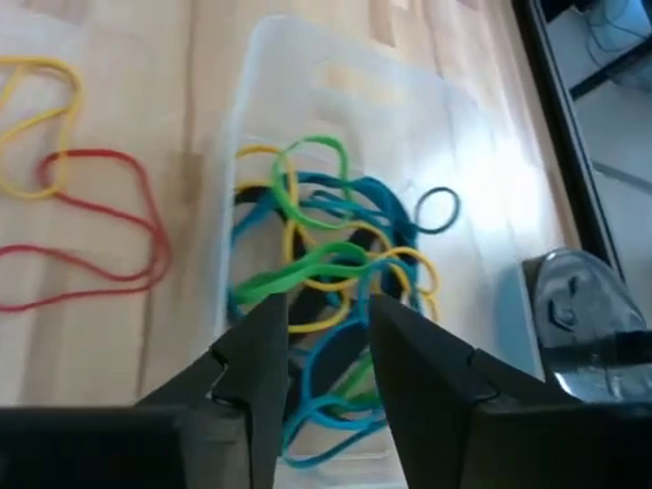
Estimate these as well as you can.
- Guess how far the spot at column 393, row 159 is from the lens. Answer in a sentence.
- Its depth is about 31.9 centimeters.
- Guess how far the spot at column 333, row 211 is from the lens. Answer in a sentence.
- Its depth is about 25.8 centimeters.
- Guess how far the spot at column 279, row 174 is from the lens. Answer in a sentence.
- Its depth is about 21.4 centimeters.
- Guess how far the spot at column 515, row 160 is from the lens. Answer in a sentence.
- Its depth is about 39.8 centimeters.
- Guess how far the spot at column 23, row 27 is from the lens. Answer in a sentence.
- Its depth is about 21.2 centimeters.
